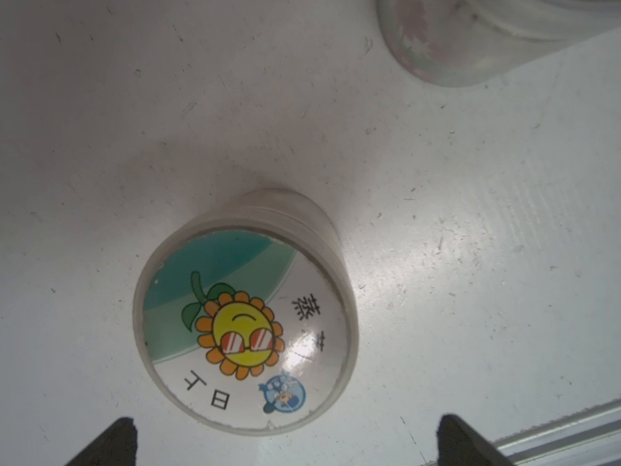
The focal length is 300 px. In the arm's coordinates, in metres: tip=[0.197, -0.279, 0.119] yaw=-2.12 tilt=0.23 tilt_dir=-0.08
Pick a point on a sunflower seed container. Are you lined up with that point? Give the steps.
Sunflower seed container: at (245, 310)
Going straight down, the gripper lands at: (278, 385)
Gap right in the picture ≈ -0.012 m
Gap up in the picture ≈ 0.027 m
Picture right, in the arm's axes = (cos(yaw), sin(yaw)) = (cos(-2.12), sin(-2.12)) = (-0.522, -0.853)
Picture up, in the arm's axes = (-sin(yaw), cos(yaw)) = (0.853, -0.522)
Move = gap right × picture right + gap up × picture up = -0.012 × (-0.522, -0.853) + 0.027 × (0.853, -0.522) = (0.029, -0.004) m
Goal = tip + move = (0.197, -0.279) + (0.029, -0.004) = (0.226, -0.283) m
Distance to move = √(0.029² + (-0.004)²) = 0.029 m
Lined up (within 0.02 m)? 0.029 ≥ 0.02, so no
